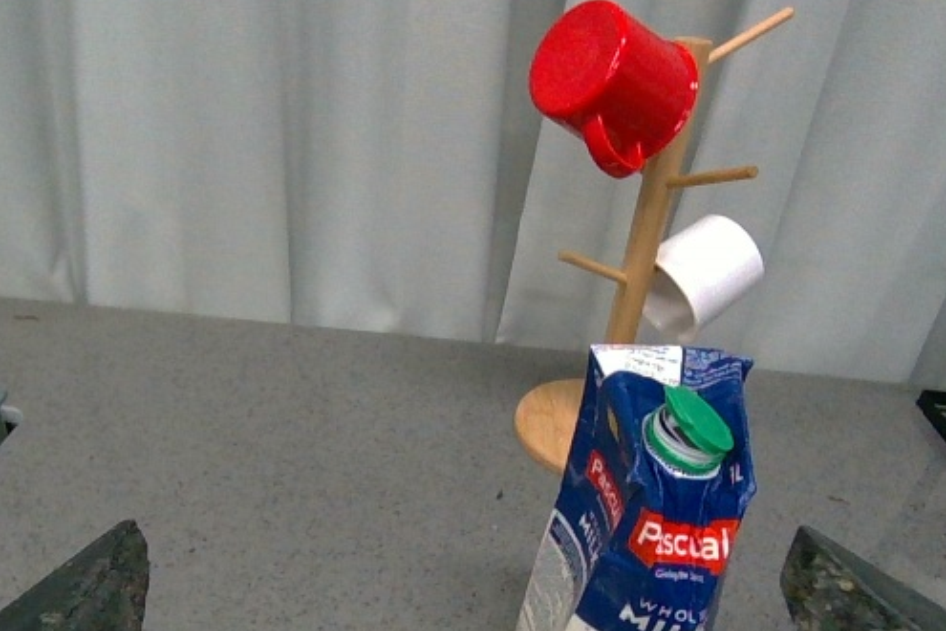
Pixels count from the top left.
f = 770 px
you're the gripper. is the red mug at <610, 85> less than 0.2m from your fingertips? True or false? False
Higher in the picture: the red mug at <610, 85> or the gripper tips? The red mug at <610, 85>
